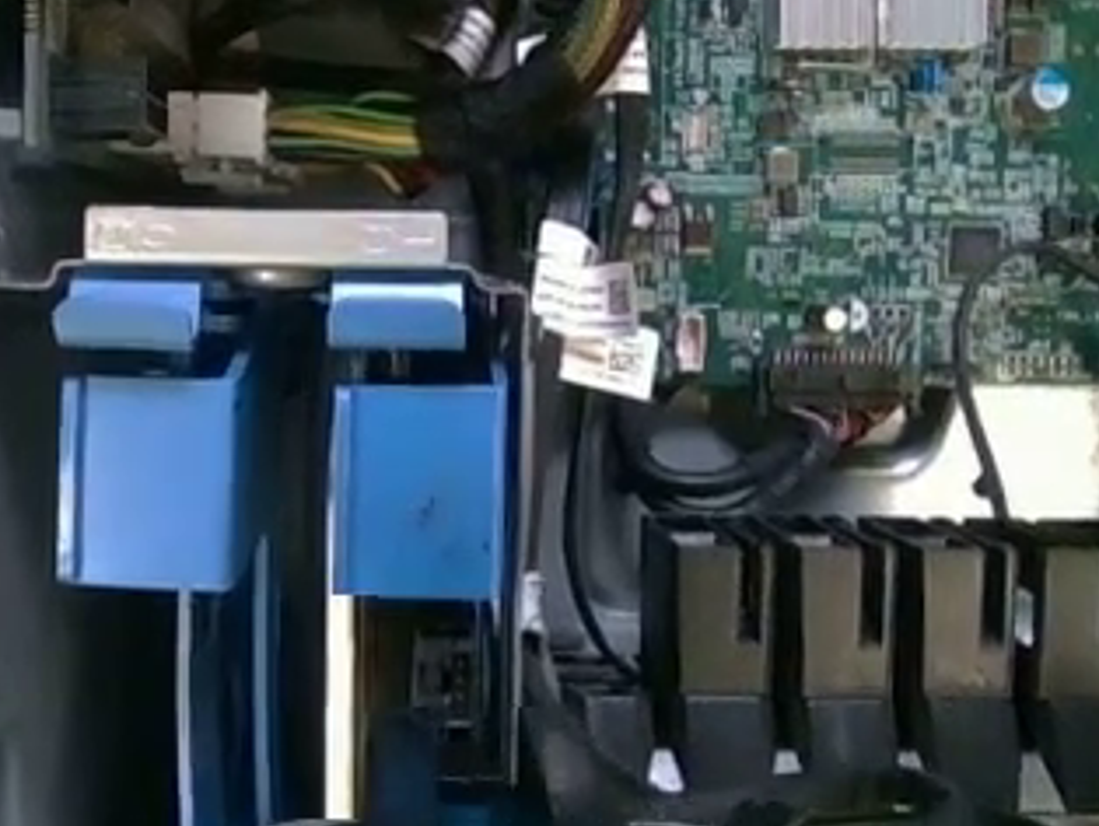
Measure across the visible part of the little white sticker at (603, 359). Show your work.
Physical size ≈ 1.7 cm
Edge pixels: (566, 354), (656, 367)
Size in pixels = √((656 - 566)² + (367 - 354)²) = 91 px
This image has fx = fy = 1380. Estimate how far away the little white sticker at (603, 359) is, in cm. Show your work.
Distance = focal length · physical size / size in pixels = 1380 · 1.7 / 91 = 25.8 cm
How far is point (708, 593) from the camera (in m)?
0.23
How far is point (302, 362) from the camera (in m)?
0.19
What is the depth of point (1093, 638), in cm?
23.1
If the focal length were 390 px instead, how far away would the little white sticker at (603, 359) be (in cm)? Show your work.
Distance = focal length · physical size / size in pixels = 390 · 1.7 / 91 = 7.3 cm
